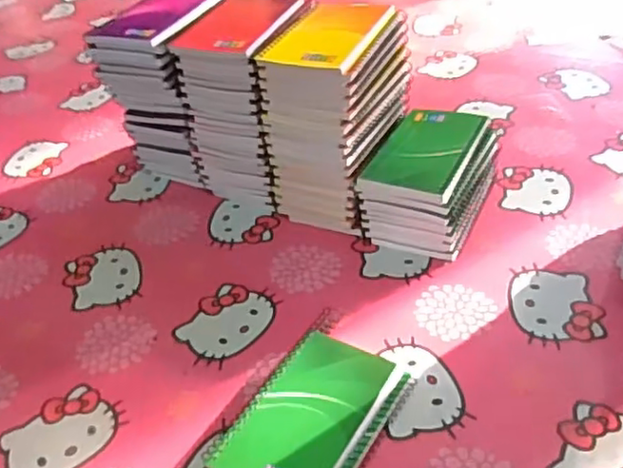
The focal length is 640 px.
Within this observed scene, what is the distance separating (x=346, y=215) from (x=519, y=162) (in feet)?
0.689

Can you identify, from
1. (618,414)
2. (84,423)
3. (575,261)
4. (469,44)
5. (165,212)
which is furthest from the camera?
(469,44)

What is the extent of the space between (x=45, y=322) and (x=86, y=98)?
1.473 feet

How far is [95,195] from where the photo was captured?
74.1 centimetres

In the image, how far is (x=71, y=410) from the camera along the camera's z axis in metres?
0.514

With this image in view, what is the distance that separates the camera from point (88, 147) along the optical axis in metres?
0.830

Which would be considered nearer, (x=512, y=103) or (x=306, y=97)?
(x=306, y=97)

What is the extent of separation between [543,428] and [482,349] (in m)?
0.080

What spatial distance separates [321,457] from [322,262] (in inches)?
8.28

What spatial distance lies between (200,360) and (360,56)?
28.8 cm

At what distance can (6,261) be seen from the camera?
0.674m

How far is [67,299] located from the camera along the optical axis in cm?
61.3

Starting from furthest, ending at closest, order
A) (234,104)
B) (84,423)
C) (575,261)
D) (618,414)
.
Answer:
(234,104), (575,261), (84,423), (618,414)

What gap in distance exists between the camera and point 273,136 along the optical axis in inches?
23.93

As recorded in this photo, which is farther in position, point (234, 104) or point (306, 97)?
point (234, 104)

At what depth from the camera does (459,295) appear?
1.795ft

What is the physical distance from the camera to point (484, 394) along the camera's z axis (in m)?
0.468

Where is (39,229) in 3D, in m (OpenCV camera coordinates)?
(-0.289, -0.005, 0.707)

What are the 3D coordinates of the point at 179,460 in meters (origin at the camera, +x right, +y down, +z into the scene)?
(-0.094, 0.163, 0.467)

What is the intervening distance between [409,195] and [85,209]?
0.368 metres

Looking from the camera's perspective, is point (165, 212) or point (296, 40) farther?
point (165, 212)

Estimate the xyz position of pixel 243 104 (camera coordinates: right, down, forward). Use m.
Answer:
(-0.063, -0.123, 0.613)

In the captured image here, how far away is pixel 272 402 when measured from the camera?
46.5 cm
